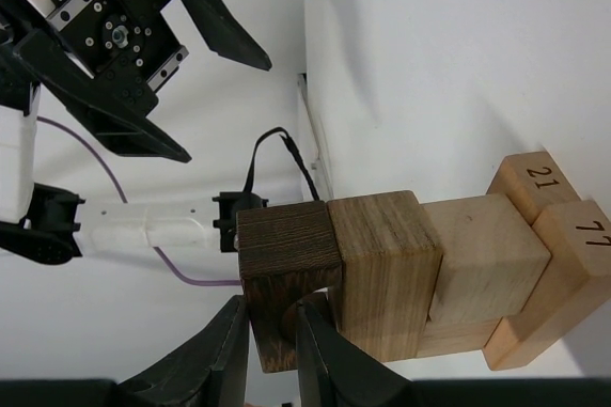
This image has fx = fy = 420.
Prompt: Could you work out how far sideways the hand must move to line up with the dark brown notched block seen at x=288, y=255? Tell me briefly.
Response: 0.6 cm right or so.

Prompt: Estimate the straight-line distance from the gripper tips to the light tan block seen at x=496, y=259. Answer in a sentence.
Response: It measures 7.4 cm.

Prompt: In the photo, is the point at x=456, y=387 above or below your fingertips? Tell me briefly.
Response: In the photo, the point at x=456, y=387 is below the fingertips.

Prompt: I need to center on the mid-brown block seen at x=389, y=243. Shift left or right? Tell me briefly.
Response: Right, no doubt.

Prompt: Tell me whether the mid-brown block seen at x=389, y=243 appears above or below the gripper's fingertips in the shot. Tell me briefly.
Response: In the shot, the mid-brown block seen at x=389, y=243 is above the gripper's fingertips.

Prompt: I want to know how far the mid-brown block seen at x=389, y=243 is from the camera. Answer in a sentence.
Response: I'd say 12.1 cm.

